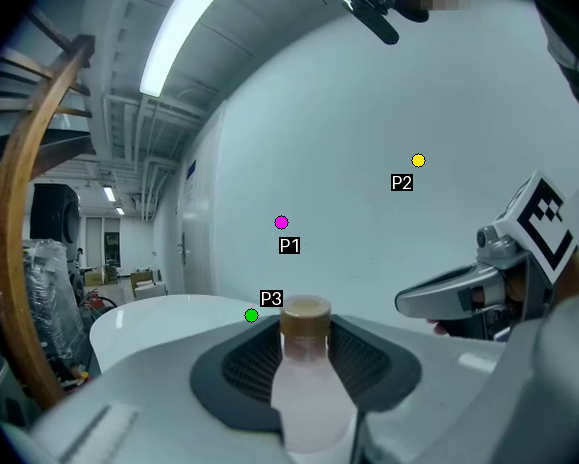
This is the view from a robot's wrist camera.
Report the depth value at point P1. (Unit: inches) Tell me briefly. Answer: About 20.9 inches from the camera.
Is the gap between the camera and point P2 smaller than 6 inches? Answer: nope
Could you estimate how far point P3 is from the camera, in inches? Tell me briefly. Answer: Close to 19.7 inches.
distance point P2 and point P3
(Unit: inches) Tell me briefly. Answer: My estimate is 26.0 inches.
